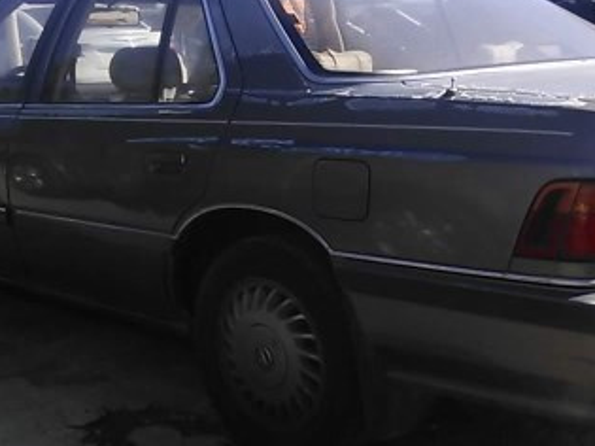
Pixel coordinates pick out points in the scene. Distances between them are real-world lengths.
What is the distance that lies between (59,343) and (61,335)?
103mm

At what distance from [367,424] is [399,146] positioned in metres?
0.85

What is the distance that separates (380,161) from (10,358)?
2.32 meters

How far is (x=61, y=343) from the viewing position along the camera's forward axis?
4.46 m

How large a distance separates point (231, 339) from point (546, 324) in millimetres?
1188

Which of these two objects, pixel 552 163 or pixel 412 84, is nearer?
pixel 552 163

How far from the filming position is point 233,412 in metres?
3.29

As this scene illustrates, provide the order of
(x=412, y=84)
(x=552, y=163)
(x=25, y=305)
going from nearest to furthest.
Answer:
(x=552, y=163) < (x=412, y=84) < (x=25, y=305)

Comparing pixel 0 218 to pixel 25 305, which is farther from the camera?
pixel 25 305

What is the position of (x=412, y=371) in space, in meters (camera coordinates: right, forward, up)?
(0.32, 2.70, -0.41)

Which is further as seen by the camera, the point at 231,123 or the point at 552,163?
the point at 231,123

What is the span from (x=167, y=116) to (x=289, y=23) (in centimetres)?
53

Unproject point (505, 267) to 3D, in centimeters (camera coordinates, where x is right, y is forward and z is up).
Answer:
(52, 245, -11)

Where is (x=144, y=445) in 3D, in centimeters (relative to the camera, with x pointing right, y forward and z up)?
(-53, 342, -77)

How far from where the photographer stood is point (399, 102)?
2.69 metres

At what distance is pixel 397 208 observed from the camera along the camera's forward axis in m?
2.64

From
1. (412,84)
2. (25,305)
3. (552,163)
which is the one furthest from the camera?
(25,305)

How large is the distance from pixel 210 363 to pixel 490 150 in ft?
4.31

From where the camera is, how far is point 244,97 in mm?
3113

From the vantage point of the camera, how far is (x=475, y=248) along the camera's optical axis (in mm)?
2499

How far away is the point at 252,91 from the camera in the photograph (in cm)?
310

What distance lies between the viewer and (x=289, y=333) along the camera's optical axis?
9.98 feet

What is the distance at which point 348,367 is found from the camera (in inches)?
114
